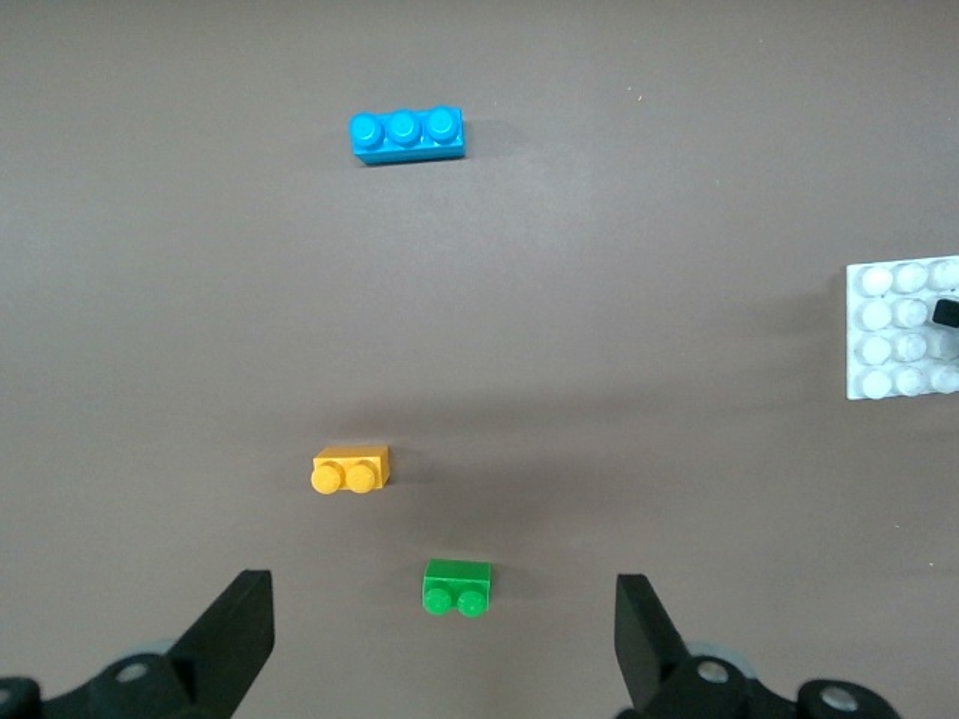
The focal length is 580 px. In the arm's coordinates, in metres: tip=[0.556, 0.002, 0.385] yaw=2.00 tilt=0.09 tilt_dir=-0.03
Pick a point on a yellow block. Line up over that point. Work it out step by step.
Yellow block: pixel (357, 471)
Spot straight below the gripper: (489, 362)
Error right in the picture ≈ -0.118 m
Error up in the picture ≈ -0.087 m
Picture right, in the arm's axes = (cos(yaw), sin(yaw)) = (cos(2.00), sin(2.00)) = (-0.416, 0.909)
Picture up, in the arm's axes = (-sin(yaw), cos(yaw)) = (-0.909, -0.416)
Move = error right × picture right + error up × picture up = -0.118 × (-0.416, 0.909) + (-0.087) × (-0.909, -0.416) = (0.128, -0.071) m
New position = tip + move = (0.556, 0.002) + (0.128, -0.071) = (0.684, -0.069) m
Distance to move = √(0.128² + (-0.071)²) = 0.146 m
Lined up to begin with (within 0.02 m)? 0.146 ≥ 0.02, so no
